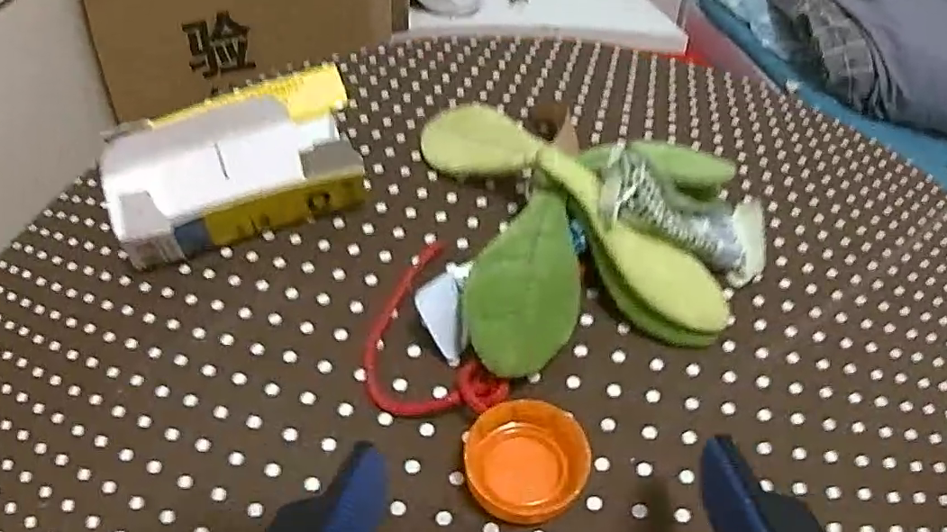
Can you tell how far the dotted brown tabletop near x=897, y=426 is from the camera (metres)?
That's 0.16 metres.
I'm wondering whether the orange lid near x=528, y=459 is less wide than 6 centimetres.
yes
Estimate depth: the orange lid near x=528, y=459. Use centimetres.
Roughly 14 centimetres from the viewpoint.
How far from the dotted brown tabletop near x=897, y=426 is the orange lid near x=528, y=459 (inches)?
It's about 5 inches.
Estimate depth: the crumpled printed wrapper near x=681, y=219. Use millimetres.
Maybe 180 millimetres.
